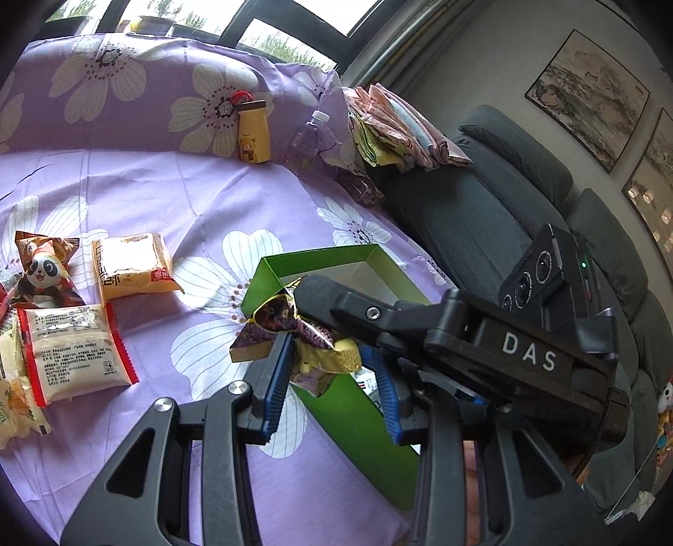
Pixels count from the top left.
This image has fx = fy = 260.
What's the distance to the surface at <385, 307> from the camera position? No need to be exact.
95 mm.
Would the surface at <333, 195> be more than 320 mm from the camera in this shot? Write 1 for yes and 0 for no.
1
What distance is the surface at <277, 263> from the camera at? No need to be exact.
235 mm.
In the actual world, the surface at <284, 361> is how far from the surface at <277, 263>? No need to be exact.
153 mm.
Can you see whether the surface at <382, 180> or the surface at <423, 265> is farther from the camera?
The surface at <382, 180>.
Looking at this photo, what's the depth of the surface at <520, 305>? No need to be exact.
126 mm.
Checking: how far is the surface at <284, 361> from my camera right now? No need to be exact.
92 mm.
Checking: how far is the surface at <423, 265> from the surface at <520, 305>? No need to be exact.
516 mm.
